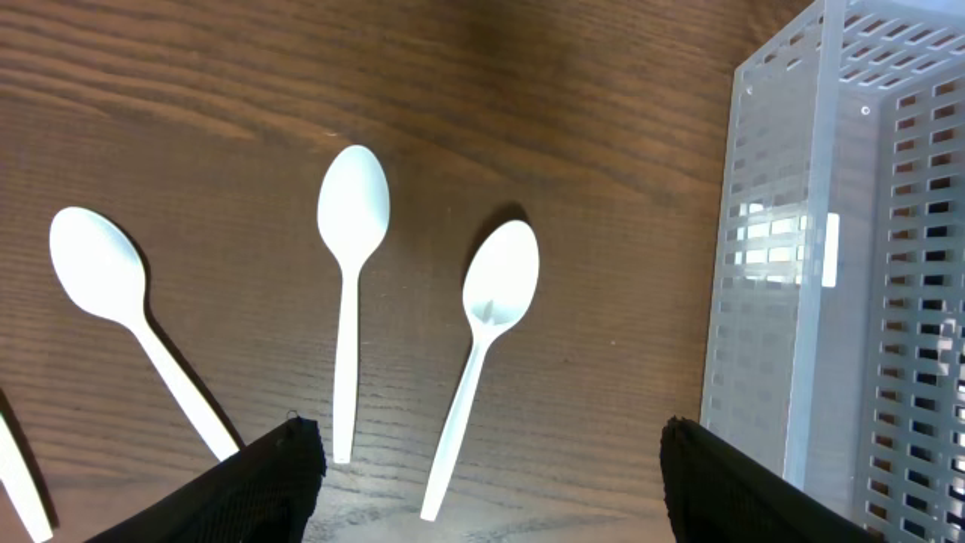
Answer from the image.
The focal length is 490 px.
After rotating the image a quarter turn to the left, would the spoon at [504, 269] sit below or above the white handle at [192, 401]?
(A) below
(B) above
(B) above
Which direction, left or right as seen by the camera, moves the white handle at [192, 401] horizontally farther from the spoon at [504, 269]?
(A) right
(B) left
(B) left
